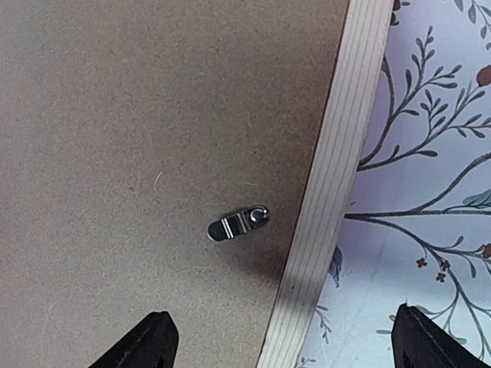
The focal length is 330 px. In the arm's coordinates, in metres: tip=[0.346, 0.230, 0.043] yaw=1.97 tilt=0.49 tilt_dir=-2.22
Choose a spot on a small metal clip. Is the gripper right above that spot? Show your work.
Small metal clip: at (236, 223)
Where the gripper would land: (297, 300)
Gap right in the picture ≈ -0.023 m
Gap up in the picture ≈ 0.029 m
Picture right, in the arm's axes = (cos(yaw), sin(yaw)) = (cos(1.97), sin(1.97)) = (-0.389, 0.921)
Picture up, in the arm's axes = (-sin(yaw), cos(yaw)) = (-0.921, -0.389)
Move = gap right × picture right + gap up × picture up = -0.023 × (-0.389, 0.921) + 0.029 × (-0.921, -0.389) = (-0.018, -0.032) m
New position = tip + move = (0.346, 0.230) + (-0.018, -0.032) = (0.328, 0.198) m
Distance to move = √((-0.018)² + (-0.032)²) = 0.037 m
Lined up (within 0.02 m)? 0.037 ≥ 0.02, so no
